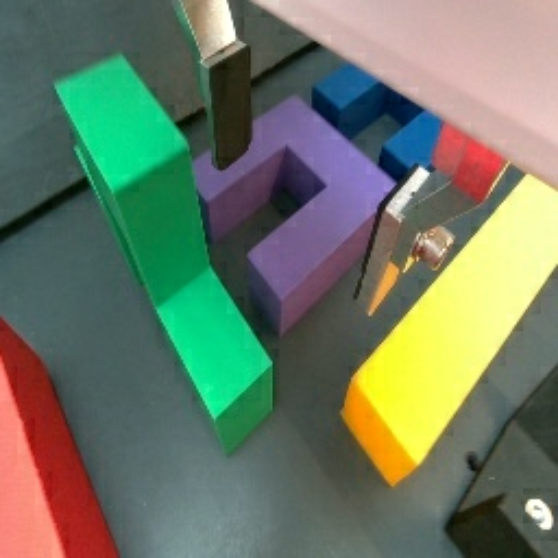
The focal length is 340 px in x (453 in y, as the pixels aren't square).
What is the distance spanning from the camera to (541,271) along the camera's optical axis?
0.178m

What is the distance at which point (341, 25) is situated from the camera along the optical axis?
0.240ft

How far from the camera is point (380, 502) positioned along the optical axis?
6.45 inches

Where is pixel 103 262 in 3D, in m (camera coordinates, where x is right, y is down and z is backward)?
(-0.112, -0.009, -0.226)

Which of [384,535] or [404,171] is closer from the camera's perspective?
[384,535]

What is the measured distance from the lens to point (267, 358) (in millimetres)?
147

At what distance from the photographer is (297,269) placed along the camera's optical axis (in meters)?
0.187

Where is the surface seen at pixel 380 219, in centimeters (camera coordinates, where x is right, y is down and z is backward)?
(3.5, -1.5, -11.0)

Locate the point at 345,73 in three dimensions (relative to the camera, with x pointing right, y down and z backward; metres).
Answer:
(0.058, -0.125, -0.271)

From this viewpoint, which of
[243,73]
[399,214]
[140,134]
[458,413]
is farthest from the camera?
[458,413]

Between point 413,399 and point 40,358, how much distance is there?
20.1cm

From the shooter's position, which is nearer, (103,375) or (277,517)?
(277,517)

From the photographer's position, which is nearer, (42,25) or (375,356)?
(375,356)

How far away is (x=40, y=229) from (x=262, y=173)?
0.524 feet

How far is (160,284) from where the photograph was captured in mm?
152

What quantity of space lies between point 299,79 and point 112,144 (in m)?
0.237

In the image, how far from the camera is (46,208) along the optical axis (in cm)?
24.8

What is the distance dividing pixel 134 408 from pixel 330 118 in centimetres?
20.4

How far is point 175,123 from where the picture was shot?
0.945 feet

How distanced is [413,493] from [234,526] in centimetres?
8.7

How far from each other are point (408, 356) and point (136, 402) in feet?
0.464

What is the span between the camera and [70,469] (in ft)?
0.484

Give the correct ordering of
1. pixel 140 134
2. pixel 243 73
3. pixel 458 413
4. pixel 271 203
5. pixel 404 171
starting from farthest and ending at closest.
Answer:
pixel 271 203, pixel 404 171, pixel 458 413, pixel 243 73, pixel 140 134
